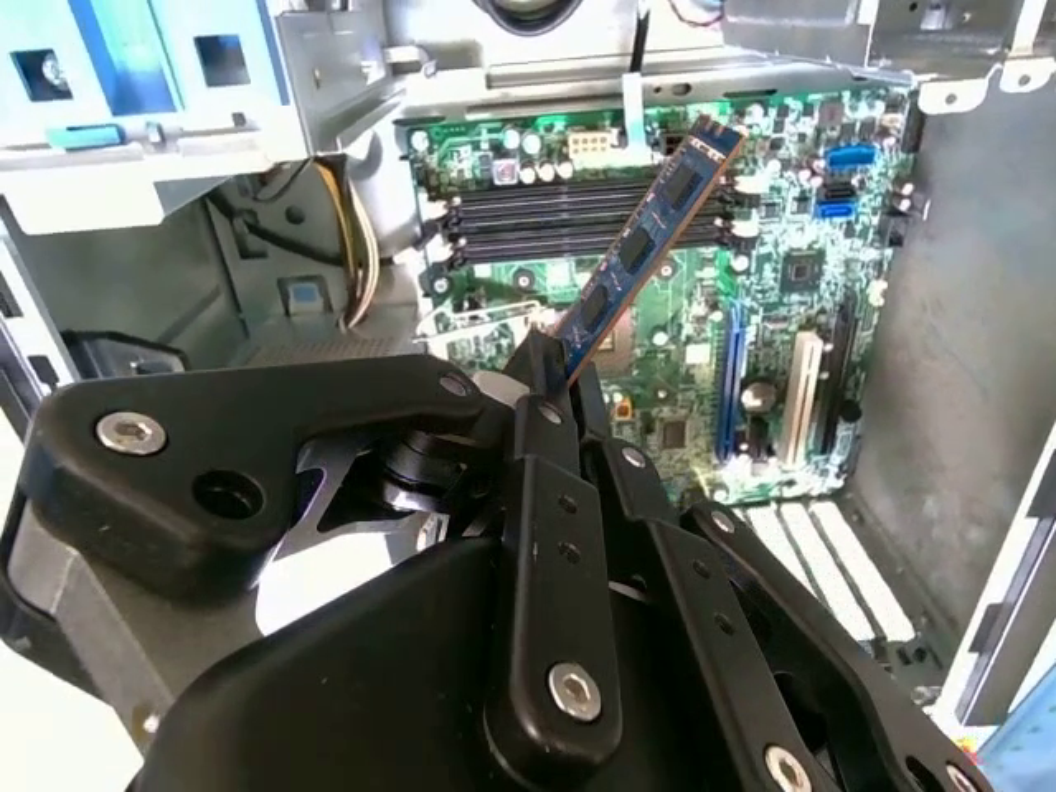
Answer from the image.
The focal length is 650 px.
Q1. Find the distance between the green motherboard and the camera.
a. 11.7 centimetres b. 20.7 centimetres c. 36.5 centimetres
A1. c

